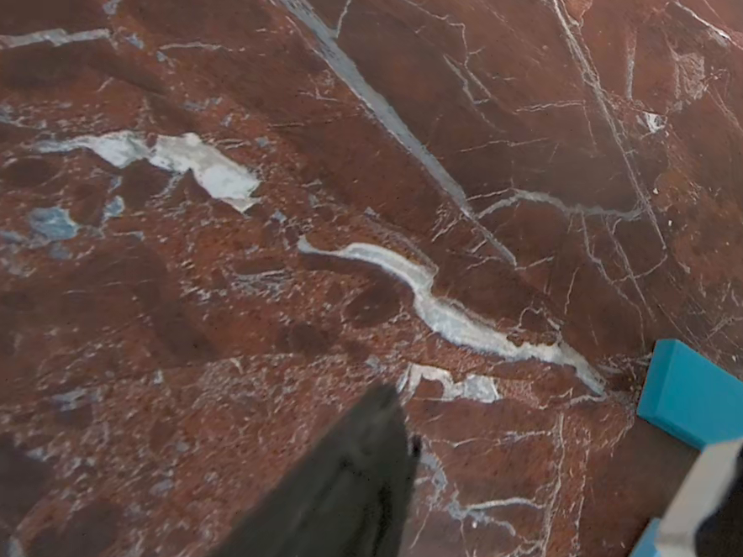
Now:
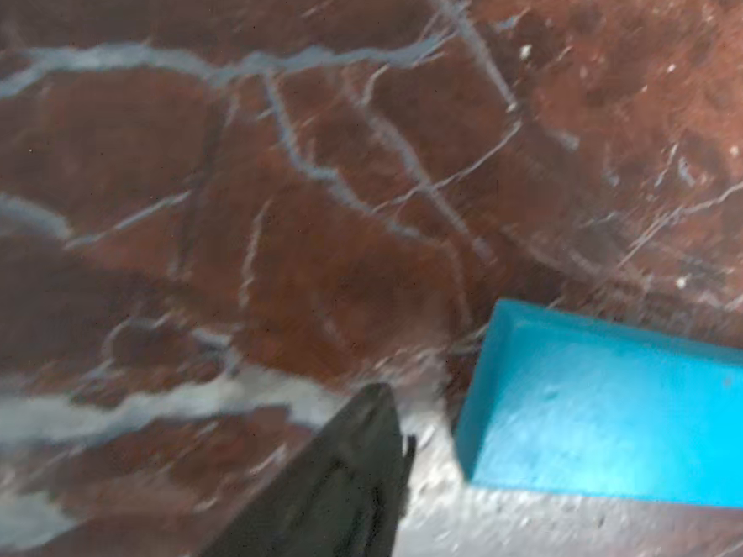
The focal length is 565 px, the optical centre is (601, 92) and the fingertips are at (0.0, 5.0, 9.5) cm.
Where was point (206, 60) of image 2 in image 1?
[564, 203]
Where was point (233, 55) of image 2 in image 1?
[572, 203]
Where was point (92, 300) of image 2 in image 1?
[519, 294]
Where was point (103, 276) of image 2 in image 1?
[523, 285]
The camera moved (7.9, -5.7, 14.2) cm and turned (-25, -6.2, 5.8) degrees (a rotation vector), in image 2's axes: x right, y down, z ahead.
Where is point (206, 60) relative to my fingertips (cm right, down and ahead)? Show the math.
Match in image 1: (564, 203)
Lens distortion: small
With the camera's turn undone = (564, 203) rotated by (25, 6.2, -5.8) degrees = (625, -47)
Shift in x = 625 − 206 = 419 px
Pixels from centre = 625 − 601 = 24 px
Depth = (focal length × move right − pixels from centre × move ahead) ÷ shift = (565 × 7.9 − 24 × 14.2) ÷ 419 = (4463.5 − 340.8) ÷ 419 = 4122.7 ÷ 419 = 9.8 cm
Right of the camera = (x − centre x) × depth ÷ focal length = (206 − 601) × 9.8 ÷ 565 = -6.9 cm
Down from the camera = (y − centre y) × depth ÷ focal length = (60 − 92) × 9.8 ÷ 565 = -0.6 cm
Offset = (right, down, depth) − fingertips = (-6.9, -0.6, 9.8) − (0.0, 5.0, 9.5) = (-6.9, -5.6, 0.3) cm
Would closing now pinch that exact spot? no
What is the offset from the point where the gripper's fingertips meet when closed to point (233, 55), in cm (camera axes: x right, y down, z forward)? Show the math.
Match in image 1: (572, 203)
Lens distortion: small
With the camera's turn undone = (572, 203) rotated by (25, 6.2, -5.8) degrees = (633, -48)
Shift in x = 633 − 233 = 400 px
Pixels from centre = 633 − 601 = 32 px
Depth = (focal length × move right − pixels from centre × move ahead) ÷ shift = (565 × 7.9 − 32 × 14.2) ÷ 400 = (4463.5 − 454.4) ÷ 400 = 4009.1 ÷ 400 = 10.0 cm
Right of the camera = (x − centre x) × depth ÷ focal length = (233 − 601) × 10.0 ÷ 565 = -6.5 cm
Down from the camera = (y − centre y) × depth ÷ focal length = (55 − 92) × 10.0 ÷ 565 = -0.7 cm
Offset = (right, down, depth) − fingertips = (-6.5, -0.7, 10.0) − (0.0, 5.0, 9.5) = (-6.5, -5.7, 0.5) cm
Would closing now pinch that exact spot? no
